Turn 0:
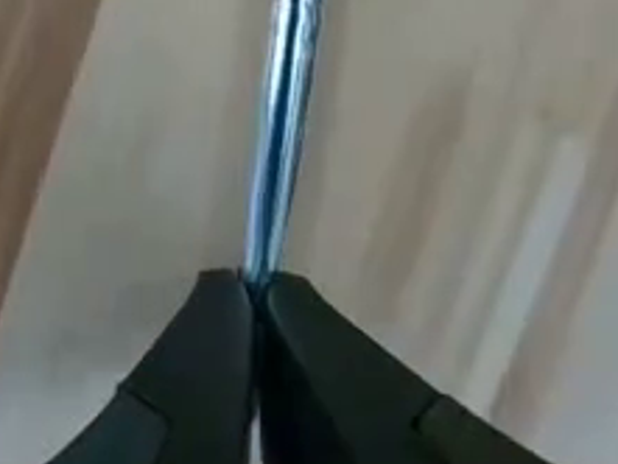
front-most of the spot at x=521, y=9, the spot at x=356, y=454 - the spot at x=356, y=454
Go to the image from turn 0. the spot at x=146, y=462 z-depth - 6.3 centimetres
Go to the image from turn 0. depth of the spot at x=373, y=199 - 12.3 centimetres
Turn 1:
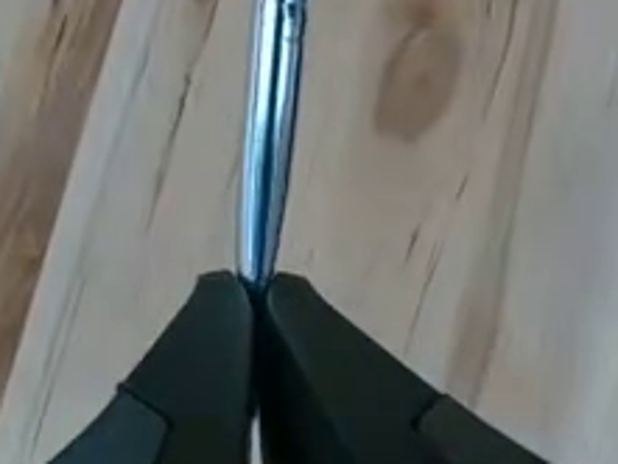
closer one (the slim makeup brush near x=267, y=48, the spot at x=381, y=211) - the slim makeup brush near x=267, y=48
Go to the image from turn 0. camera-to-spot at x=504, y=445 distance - 7.1 centimetres
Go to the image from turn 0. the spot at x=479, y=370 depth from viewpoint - 14.9 centimetres
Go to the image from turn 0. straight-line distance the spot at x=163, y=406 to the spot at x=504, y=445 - 2.6 centimetres
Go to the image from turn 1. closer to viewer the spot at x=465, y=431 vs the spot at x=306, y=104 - the spot at x=465, y=431
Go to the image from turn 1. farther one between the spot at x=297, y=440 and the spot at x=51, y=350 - the spot at x=51, y=350
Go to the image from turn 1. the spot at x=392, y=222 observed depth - 19.3 centimetres
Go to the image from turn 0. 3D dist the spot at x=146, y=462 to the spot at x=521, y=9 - 9.0 centimetres
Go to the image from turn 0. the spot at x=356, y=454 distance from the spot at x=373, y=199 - 5.8 centimetres
